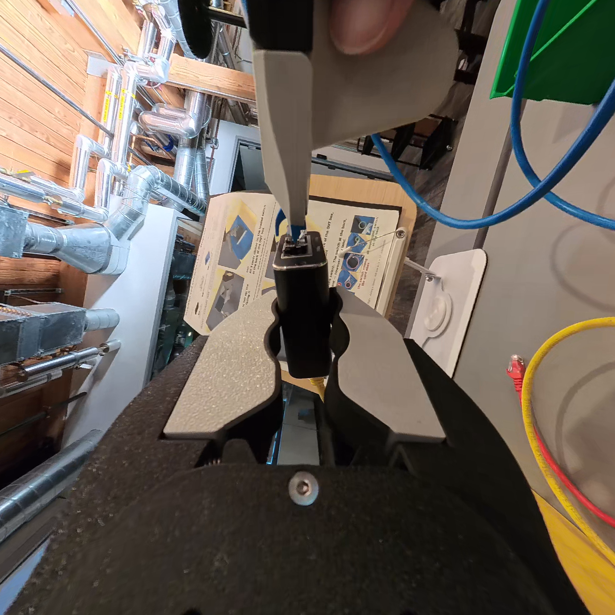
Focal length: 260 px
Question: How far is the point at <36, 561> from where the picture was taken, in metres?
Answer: about 2.253 metres

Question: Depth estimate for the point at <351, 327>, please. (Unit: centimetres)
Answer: about 9.8 centimetres

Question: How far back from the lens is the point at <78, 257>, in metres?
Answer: about 2.162 metres

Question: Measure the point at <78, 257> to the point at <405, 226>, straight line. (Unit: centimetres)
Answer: about 274.3 centimetres

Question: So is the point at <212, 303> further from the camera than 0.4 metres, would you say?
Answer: yes

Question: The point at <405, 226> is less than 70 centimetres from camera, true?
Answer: yes

